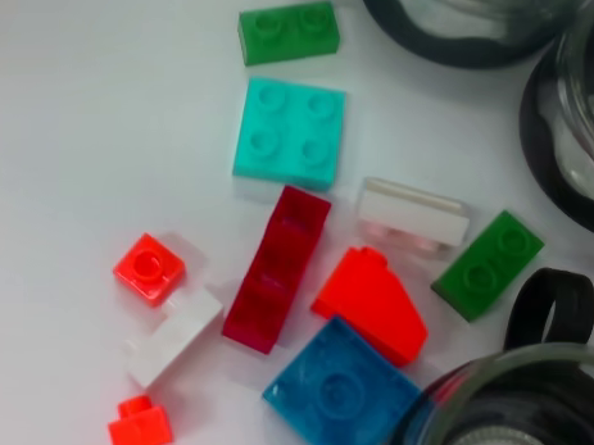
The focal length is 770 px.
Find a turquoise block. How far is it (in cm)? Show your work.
Pixel: (293, 121)
Endpoints: (241, 125), (339, 143)
Apparent size = sqrt((339 - 241)^2 + (143 - 125)^2) = 100 px
Physical size ≈ 3.1 cm
Depth = focal length * physical size / apparent size = 770 * 3.1 / 100 = 23.9 cm
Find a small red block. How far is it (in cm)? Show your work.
Pixel: (150, 268)
Endpoints: (128, 252), (172, 288)
Apparent size = sqrt((172 - 128)^2 + (288 - 252)^2) = 57 px
Physical size ≈ 1.7 cm
Depth = focal length * physical size / apparent size = 770 * 1.7 / 57 = 23.0 cm
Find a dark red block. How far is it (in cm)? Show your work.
Pixel: (255, 319)
Endpoints: (245, 343), (309, 195)
Apparent size = sqrt((309 - 245)^2 + (343 - 195)^2) = 161 px
Physical size ≈ 4.9 cm
Depth = focal length * physical size / apparent size = 770 * 4.9 / 161 = 23.4 cm
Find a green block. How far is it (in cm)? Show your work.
Pixel: (503, 249)
Endpoints: (451, 305), (525, 228)
Apparent size = sqrt((525 - 451)^2 + (305 - 228)^2) = 107 px
Physical size ≈ 3.2 cm
Depth = focal length * physical size / apparent size = 770 * 3.2 / 107 = 23.0 cm
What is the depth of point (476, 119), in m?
0.255
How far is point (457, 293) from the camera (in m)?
0.228
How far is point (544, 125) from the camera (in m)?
0.226
